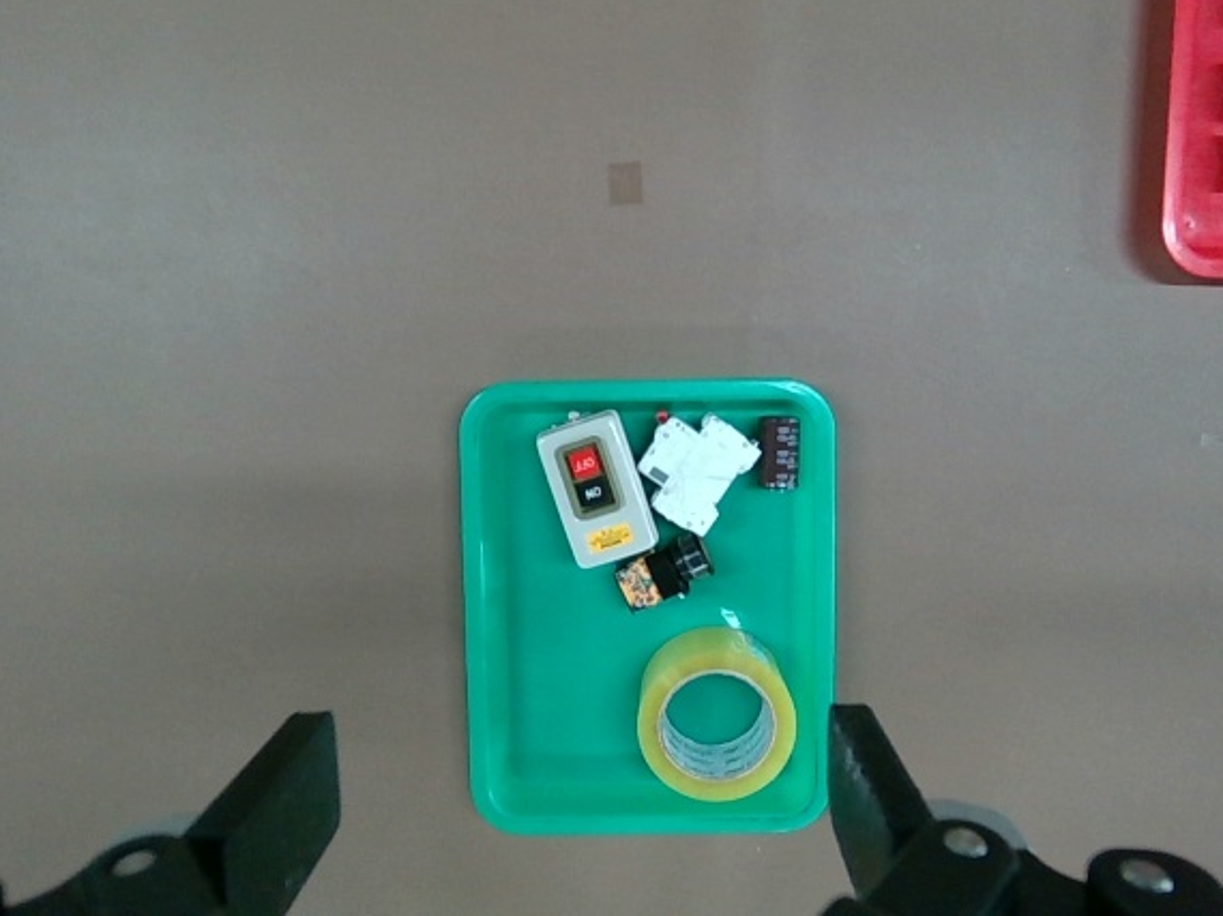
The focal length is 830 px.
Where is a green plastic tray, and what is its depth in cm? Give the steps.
Location: (558, 653)
Opposite edges: (646, 383), (653, 831)
Span in pixels = sqrt((653 - 646)**2 + (831 - 383)**2) = 448 px
Actual span ~ 32.9 cm
Depth = focal length * actual span / span in pixels = 830 * 32.9 / 448 = 61.0 cm
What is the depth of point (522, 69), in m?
0.586
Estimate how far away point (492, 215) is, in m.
0.595
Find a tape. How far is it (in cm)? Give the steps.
Location: (730, 771)
Opposite edges: (716, 627), (716, 801)
Span in pixels = 801 - 627 = 174 px
Actual span ~ 11.9 cm
Depth = focal length * actual span / span in pixels = 830 * 11.9 / 174 = 56.8 cm
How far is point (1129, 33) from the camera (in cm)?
58.1
